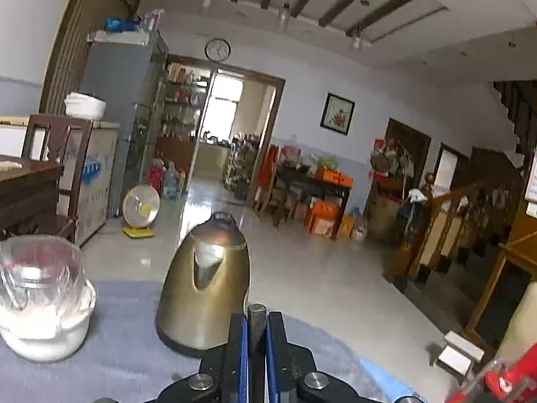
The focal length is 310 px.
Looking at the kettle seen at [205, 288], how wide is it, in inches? 5.2 in.
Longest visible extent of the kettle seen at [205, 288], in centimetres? 24.3 cm.
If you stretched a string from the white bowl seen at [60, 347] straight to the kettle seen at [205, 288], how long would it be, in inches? 9.4 in.
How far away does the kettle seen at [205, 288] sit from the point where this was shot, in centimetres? 45.9 cm.
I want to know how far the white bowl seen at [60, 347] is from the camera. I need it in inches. 14.2 in.
